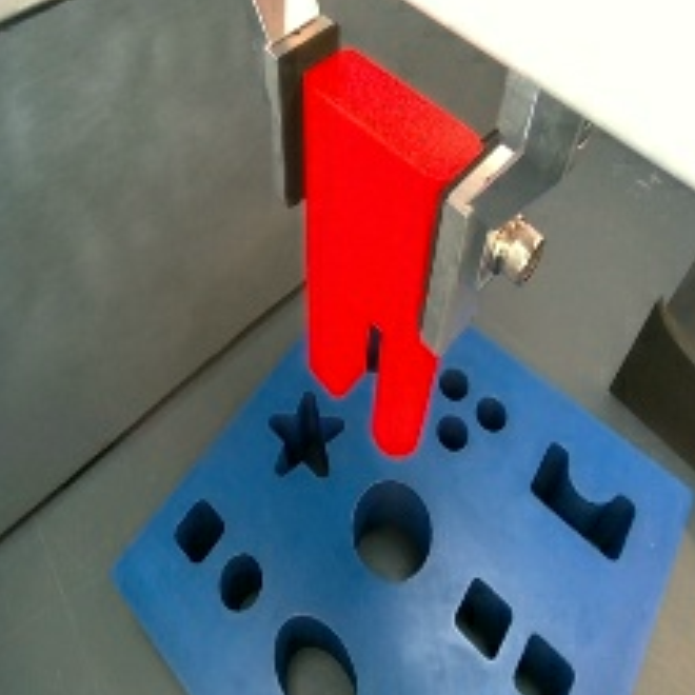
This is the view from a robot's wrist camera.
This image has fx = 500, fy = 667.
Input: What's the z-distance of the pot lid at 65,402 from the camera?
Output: There isn't a pot lid in this view.
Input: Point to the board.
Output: 197,570
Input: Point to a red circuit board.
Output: I can't spot any red circuit board.
